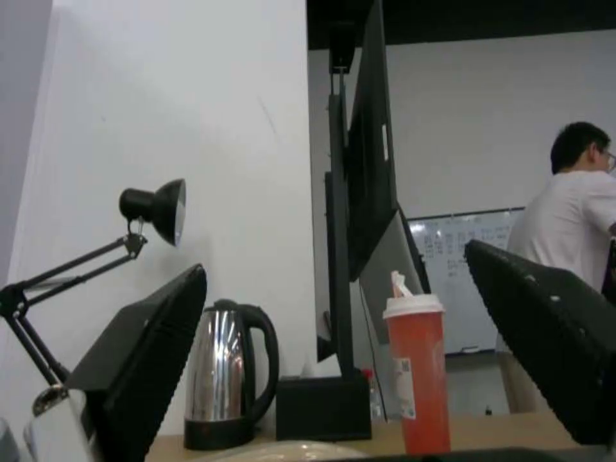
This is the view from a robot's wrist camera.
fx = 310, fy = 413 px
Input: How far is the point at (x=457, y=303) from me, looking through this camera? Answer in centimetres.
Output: Somewhere near 261.7 centimetres.
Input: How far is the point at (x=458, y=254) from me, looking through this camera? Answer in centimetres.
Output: Somewhere near 265.8 centimetres.
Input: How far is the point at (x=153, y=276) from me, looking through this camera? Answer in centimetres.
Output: Somewhere near 84.8 centimetres.
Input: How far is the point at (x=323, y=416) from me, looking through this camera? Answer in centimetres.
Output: Somewhere near 65.0 centimetres.
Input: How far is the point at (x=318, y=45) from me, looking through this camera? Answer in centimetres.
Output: Somewhere near 323.6 centimetres.
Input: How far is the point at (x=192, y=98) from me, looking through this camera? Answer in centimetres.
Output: Somewhere near 94.5 centimetres.
